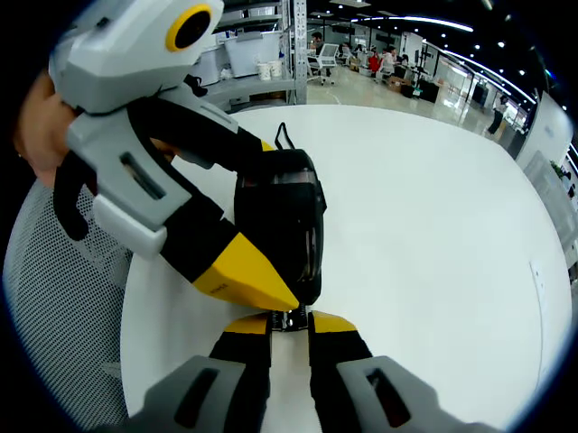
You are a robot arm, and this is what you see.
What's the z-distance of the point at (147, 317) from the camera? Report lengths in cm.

about 11.9 cm

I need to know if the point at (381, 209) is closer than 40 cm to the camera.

yes

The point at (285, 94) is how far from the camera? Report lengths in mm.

about 837 mm

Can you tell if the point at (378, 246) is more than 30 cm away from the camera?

no

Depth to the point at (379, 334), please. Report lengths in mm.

about 114 mm

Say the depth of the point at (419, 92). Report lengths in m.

about 2.620 m

